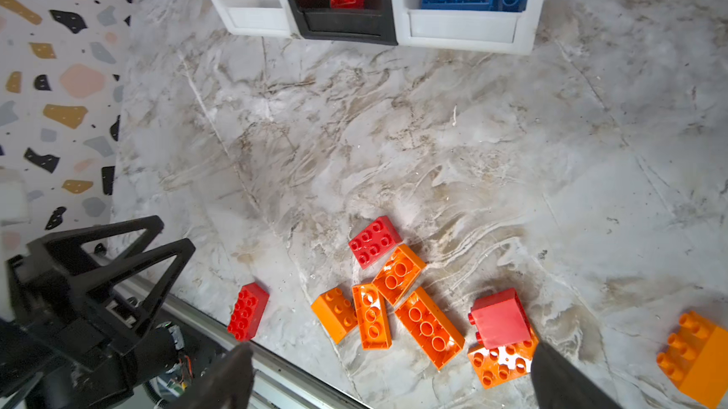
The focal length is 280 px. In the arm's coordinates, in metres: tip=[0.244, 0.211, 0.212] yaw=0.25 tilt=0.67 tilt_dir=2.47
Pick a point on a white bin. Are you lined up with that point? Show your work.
White bin: pixel (470, 30)
Going straight down, the gripper lands at: (477, 263)
Offset right in the picture: about 0.005 m (measured parallel to the ground, though from here the point appears left of the landing spot)
Offset up in the picture: about 0.188 m
Picture right, in the arm's axes = (cos(yaw), sin(yaw)) = (cos(0.25), sin(0.25)) = (0.969, 0.247)
Picture up, in the arm's axes = (-sin(yaw), cos(yaw)) = (-0.247, 0.969)
Move = offset right * picture right + offset up * picture up = 0.005 * (0.969, 0.247) + 0.188 * (-0.247, 0.969) = (-0.042, 0.183) m
Goal = tip + move = (0.244, 0.211) + (-0.042, 0.183) = (0.202, 0.394) m
Length of the move = sqrt((-0.042)^2 + 0.183^2) = 0.188 m
Lined up (within 0.02 m)? 0.188 >= 0.02, so no
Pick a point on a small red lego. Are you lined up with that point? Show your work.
Small red lego: pixel (380, 237)
Going straight down, the gripper lands at: (477, 263)
Offset right in the picture: about -0.094 m
Offset up in the picture: about 0.022 m
Picture right, in the arm's axes = (cos(yaw), sin(yaw)) = (cos(0.25), sin(0.25)) = (0.969, 0.247)
Picture up, in the arm's axes = (-sin(yaw), cos(yaw)) = (-0.247, 0.969)
Move = offset right * picture right + offset up * picture up = -0.094 * (0.969, 0.247) + 0.022 * (-0.247, 0.969) = (-0.097, -0.002) m
Goal = tip + move = (0.244, 0.211) + (-0.097, -0.002) = (0.147, 0.209) m
Length of the move = sqrt((-0.097)^2 + (-0.002)^2) = 0.097 m
Lined up (within 0.02 m)? 0.097 >= 0.02, so no
